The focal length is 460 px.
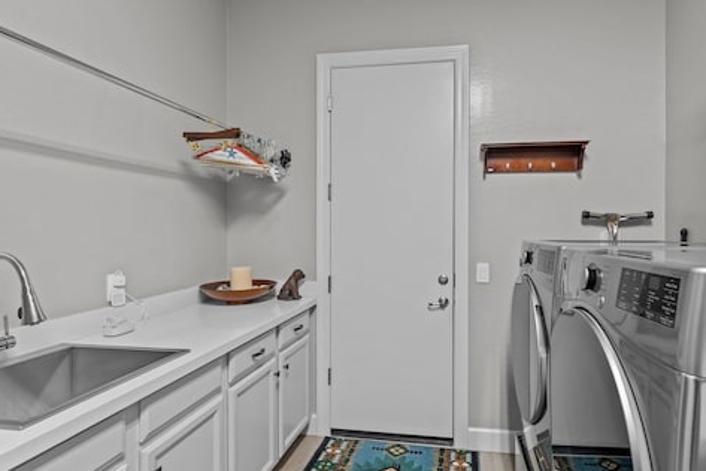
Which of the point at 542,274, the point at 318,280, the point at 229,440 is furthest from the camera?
the point at 318,280

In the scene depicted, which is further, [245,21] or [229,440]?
[245,21]

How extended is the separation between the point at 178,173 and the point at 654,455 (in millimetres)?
2363

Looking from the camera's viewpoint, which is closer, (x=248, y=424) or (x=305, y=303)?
(x=248, y=424)

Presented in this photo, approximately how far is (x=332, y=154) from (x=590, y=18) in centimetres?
164

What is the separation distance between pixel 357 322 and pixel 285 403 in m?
0.61

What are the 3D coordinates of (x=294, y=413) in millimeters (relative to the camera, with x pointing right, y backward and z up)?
(-304, -2525, -963)

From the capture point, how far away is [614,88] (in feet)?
7.77

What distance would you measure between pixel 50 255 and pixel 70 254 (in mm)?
85

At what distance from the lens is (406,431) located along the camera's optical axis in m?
2.67

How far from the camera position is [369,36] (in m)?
2.72

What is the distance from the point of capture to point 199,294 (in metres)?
2.59

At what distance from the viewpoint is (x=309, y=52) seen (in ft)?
9.27

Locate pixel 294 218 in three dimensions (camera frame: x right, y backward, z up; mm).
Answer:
(-346, -2856, 107)

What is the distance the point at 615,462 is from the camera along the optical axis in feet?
2.63

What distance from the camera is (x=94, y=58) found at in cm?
196

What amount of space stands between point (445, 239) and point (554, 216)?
24.5 inches

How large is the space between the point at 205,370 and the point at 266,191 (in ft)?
4.71

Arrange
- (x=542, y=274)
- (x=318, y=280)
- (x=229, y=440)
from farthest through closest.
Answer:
(x=318, y=280) → (x=229, y=440) → (x=542, y=274)

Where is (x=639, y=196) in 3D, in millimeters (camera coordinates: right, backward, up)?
(1565, -2342, 217)

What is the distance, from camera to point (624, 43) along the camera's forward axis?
7.70 feet

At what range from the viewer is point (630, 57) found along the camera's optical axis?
2.34 m
